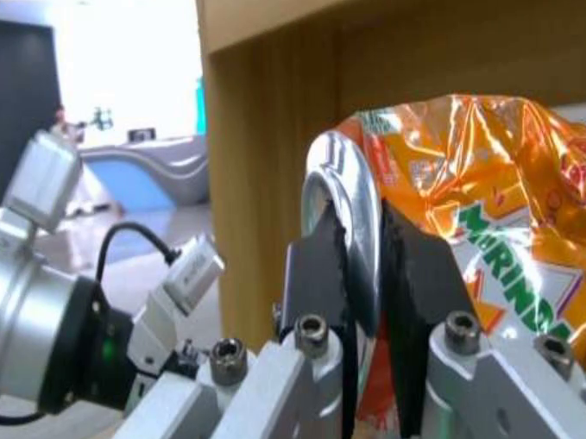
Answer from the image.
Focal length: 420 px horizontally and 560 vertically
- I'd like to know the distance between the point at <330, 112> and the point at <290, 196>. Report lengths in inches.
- Roughly 6.9 inches.
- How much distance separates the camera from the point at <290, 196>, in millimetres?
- Roughly 878 millimetres.
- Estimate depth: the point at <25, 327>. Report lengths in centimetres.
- Maybe 26.2 centimetres.
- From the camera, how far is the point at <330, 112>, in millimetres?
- I'd say 931 millimetres.
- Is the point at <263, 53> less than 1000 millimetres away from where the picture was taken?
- Yes
